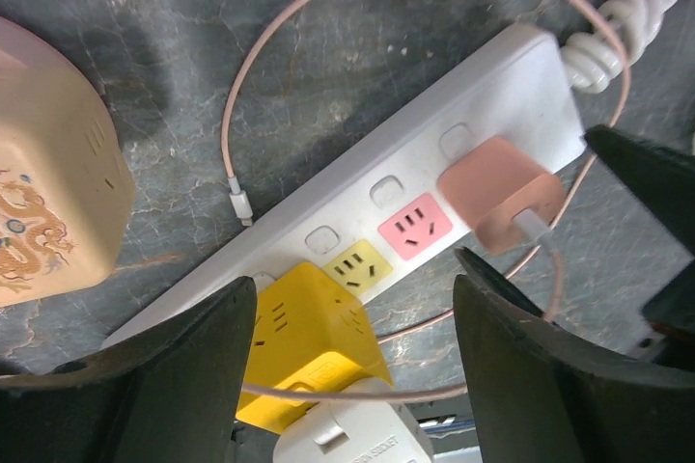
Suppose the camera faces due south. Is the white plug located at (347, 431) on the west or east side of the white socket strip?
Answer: East.
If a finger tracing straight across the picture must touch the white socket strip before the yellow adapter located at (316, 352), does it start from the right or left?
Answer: Right.
